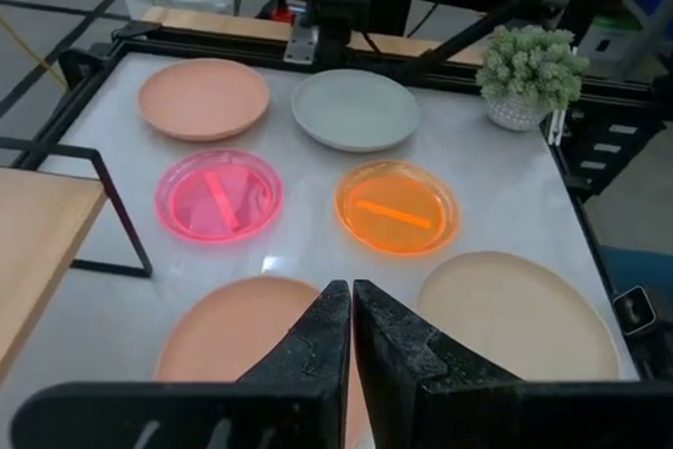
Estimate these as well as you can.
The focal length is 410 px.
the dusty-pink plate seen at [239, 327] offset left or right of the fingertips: 8.6cm to the left
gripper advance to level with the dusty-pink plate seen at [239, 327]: 24.9cm
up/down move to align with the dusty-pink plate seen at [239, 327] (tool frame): 17.5cm down
